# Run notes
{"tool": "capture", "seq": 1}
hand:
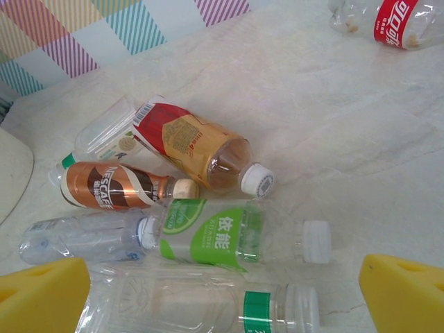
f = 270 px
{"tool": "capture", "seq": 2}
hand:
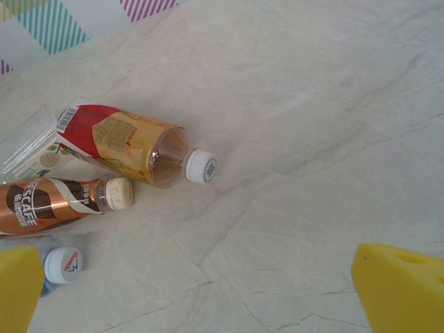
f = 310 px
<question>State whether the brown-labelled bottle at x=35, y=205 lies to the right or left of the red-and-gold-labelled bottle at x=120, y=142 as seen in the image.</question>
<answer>left</answer>
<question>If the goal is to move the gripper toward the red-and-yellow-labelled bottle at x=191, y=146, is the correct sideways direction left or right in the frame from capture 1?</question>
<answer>left</answer>
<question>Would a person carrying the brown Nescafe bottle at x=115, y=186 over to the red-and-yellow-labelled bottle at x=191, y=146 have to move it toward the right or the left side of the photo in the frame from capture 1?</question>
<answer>right</answer>
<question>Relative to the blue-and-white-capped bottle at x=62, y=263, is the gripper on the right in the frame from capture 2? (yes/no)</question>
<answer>yes</answer>
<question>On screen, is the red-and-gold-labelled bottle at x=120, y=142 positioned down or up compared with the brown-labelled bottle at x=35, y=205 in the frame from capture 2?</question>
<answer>up</answer>
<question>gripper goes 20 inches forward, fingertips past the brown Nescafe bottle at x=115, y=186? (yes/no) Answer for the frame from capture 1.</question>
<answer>yes</answer>
